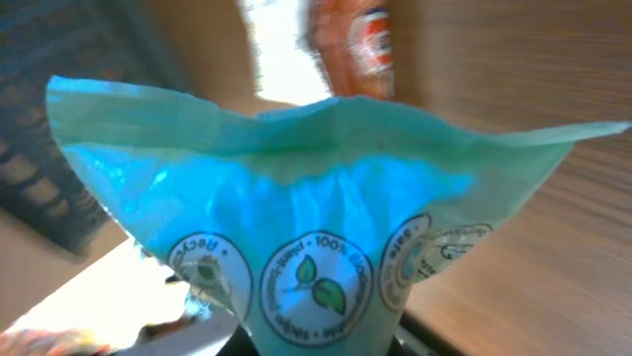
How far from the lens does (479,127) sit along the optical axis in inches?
6.48

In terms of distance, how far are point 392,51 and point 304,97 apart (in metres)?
0.10

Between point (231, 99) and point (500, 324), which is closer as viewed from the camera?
point (500, 324)

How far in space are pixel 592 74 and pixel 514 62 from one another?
0.086 ft

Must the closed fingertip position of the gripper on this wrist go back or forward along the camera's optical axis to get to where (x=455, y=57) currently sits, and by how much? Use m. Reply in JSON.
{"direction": "forward", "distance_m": 0.054}

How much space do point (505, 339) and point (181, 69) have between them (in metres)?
0.49

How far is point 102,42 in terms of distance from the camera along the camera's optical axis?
0.41 metres

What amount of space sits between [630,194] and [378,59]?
0.428ft

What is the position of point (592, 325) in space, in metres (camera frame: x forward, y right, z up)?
(0.197, 0.174, -0.092)

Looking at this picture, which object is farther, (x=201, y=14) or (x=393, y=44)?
(x=201, y=14)

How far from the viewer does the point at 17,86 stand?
1.164 feet

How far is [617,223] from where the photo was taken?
0.475ft

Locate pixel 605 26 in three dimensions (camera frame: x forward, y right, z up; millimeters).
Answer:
(105, 97, 50)

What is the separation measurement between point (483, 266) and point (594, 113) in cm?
14.9

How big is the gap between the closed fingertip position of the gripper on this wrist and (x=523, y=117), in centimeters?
12.4

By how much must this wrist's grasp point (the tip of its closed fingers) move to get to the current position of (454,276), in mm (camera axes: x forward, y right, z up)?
(184, 124, -52)

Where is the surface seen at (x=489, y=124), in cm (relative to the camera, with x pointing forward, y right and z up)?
(15.9, 8.8, 2.6)

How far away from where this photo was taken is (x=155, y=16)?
1.263ft

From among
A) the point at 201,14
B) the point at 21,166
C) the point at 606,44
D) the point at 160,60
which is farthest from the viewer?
the point at 160,60

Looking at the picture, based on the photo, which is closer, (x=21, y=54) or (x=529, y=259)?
(x=529, y=259)

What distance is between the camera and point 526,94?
0.448 feet

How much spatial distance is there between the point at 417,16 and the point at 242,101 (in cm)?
25.1

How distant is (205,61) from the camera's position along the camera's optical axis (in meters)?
0.37

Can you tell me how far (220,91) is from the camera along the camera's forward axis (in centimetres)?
39.2

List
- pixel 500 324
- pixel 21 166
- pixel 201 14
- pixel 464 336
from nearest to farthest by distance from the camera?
pixel 500 324 < pixel 201 14 < pixel 464 336 < pixel 21 166

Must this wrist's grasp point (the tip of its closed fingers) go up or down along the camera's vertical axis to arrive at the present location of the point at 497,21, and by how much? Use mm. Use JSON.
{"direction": "up", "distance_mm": 97}

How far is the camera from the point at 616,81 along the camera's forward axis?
11.2 centimetres
